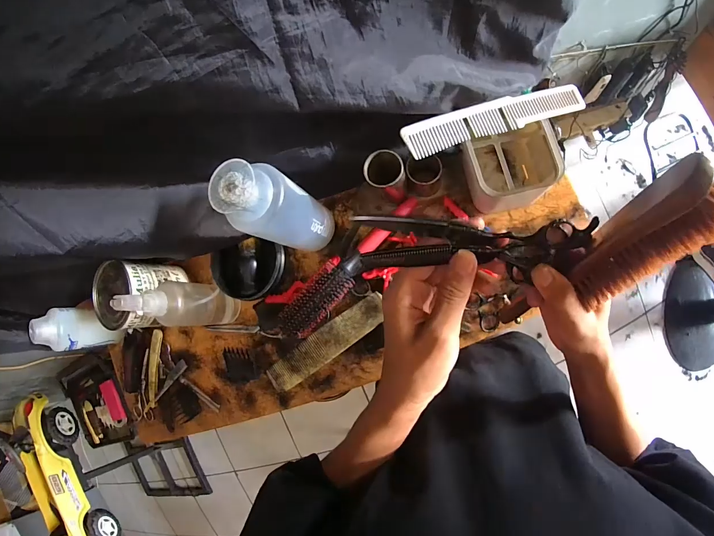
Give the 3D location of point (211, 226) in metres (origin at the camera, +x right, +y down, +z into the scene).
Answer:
(-0.155, -0.043, 0.348)

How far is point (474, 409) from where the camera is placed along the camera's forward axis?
311mm

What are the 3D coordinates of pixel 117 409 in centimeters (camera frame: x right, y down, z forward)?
(-75.6, 43.3, 84.0)

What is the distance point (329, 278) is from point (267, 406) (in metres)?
0.207

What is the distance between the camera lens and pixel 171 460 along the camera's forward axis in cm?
148.0

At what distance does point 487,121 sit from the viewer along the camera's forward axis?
1.014ft

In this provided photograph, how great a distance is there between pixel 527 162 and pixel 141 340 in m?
0.610

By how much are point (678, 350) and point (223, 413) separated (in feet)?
5.343

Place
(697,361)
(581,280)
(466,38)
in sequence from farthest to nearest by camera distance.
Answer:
(697,361)
(466,38)
(581,280)

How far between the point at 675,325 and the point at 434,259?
148.7 centimetres

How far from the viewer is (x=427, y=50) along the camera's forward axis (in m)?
0.243

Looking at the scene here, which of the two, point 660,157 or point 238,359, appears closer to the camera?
point 238,359

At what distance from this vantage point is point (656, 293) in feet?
3.441

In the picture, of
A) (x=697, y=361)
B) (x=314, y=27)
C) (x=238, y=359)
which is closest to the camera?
(x=314, y=27)

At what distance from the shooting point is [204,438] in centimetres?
145.4

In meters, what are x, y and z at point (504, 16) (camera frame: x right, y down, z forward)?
(0.117, -0.210, 0.217)

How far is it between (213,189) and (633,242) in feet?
0.976

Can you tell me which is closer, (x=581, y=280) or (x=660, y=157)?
(x=581, y=280)

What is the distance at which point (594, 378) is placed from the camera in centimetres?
24.9

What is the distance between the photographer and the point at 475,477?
0.217m

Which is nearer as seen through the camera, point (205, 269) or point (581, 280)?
point (581, 280)

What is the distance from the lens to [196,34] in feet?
0.493

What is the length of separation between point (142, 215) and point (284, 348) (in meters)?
0.239
